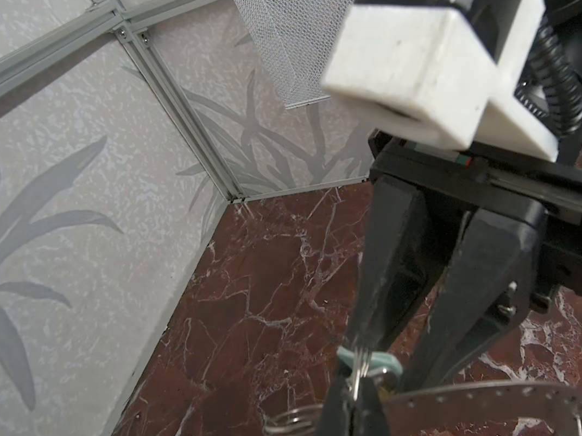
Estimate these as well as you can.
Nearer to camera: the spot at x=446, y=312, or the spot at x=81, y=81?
spot at x=446, y=312
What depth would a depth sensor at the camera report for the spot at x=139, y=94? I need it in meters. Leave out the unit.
0.713
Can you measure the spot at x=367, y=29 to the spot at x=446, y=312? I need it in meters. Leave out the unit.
0.090
